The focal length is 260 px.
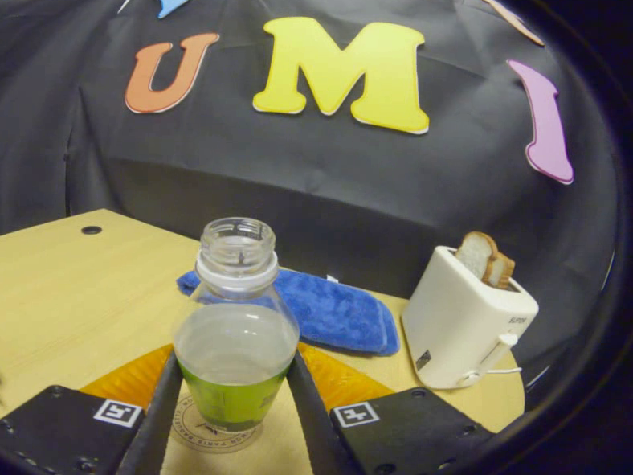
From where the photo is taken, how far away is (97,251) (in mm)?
409

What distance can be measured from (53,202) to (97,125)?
46.9 cm

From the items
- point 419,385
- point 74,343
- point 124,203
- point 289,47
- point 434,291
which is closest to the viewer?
point 74,343

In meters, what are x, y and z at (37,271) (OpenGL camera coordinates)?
(-0.514, -0.082, -0.256)

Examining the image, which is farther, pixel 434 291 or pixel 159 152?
pixel 159 152

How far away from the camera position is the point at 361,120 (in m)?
0.456

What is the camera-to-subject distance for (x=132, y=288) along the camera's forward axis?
34.0cm

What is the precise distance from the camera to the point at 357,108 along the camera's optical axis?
0.451 meters

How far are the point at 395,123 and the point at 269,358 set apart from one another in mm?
495

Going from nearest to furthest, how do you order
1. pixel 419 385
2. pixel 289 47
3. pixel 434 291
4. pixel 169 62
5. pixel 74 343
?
pixel 74 343, pixel 419 385, pixel 434 291, pixel 289 47, pixel 169 62

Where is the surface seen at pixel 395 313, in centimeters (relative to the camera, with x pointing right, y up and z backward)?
(16.5, -16.7, -47.2)

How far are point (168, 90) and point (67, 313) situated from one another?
0.710m

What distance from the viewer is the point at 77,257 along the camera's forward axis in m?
0.358

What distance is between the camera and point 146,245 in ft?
1.671

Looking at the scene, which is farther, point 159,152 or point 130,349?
point 159,152

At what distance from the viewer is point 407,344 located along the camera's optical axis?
380 mm

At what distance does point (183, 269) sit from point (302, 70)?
557mm

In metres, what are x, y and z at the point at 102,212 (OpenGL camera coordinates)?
(-0.741, 0.101, -0.660)

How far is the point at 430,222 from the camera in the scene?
0.463 metres

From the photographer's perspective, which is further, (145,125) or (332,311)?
(145,125)

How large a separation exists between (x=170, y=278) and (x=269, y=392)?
38.7cm

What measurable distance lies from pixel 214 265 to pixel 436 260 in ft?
1.262

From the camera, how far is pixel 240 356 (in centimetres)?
9.3
